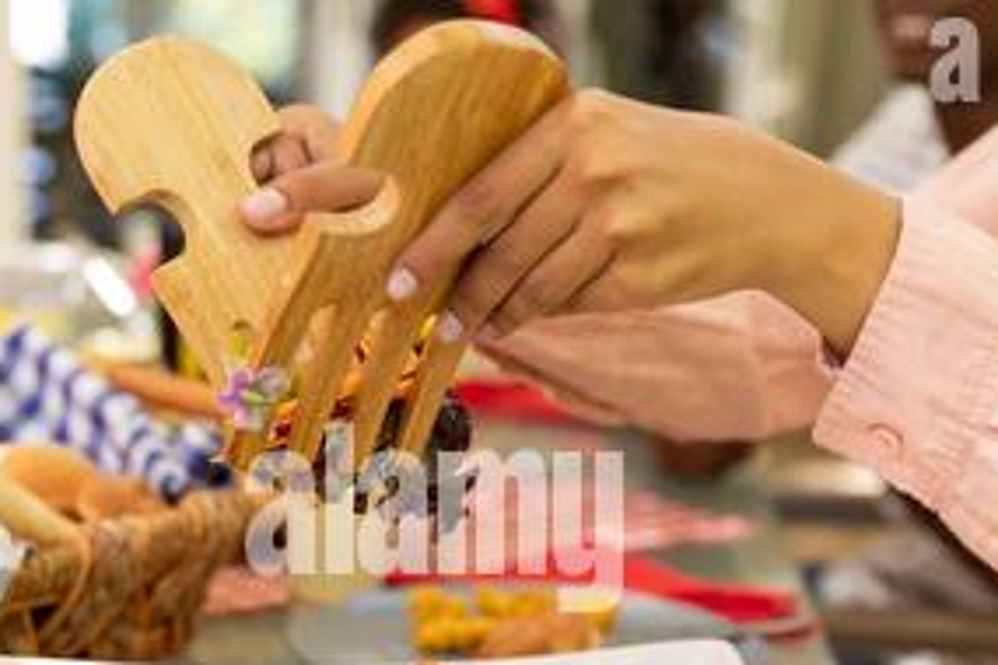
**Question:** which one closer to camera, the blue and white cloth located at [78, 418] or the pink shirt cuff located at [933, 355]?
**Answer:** pink shirt cuff

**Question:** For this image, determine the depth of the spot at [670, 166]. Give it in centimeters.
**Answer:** 122

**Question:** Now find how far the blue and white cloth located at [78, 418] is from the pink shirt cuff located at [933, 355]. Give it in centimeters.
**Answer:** 55

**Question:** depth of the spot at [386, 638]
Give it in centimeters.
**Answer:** 163

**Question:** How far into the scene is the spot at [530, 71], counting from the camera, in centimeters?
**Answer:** 118

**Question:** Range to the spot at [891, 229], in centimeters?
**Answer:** 128

